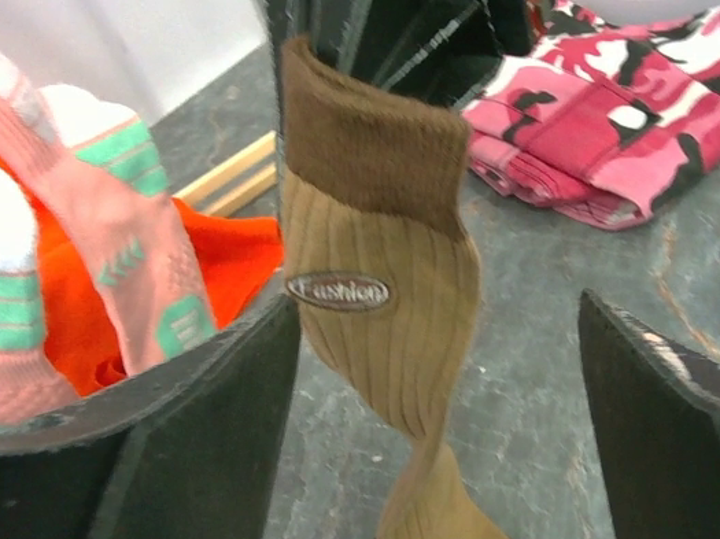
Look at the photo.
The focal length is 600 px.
> Gripper aimed at the brown sock seen at (383, 268), within 33 millimeters? Reply YES or NO.
YES
> Compute the distance between the fingertips and the orange garment seen at (237, 244). Answer in mm. Leave out the unit.
345
> Would you say the pink sock seen at (96, 178) is less than 400 millimeters from the gripper's fingertips? Reply YES or NO.
YES
